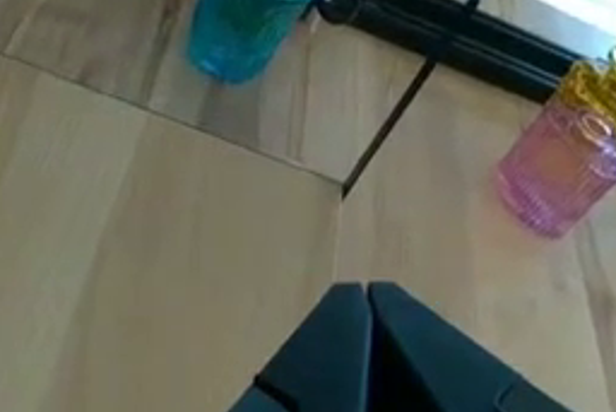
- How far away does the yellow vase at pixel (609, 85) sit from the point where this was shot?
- 559 mm or so.
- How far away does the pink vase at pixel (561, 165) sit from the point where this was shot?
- 528 mm or so.
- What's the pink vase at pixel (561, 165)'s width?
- Somewhere near 86 mm.
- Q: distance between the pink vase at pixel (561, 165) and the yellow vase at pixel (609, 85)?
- Estimated: 79 mm.
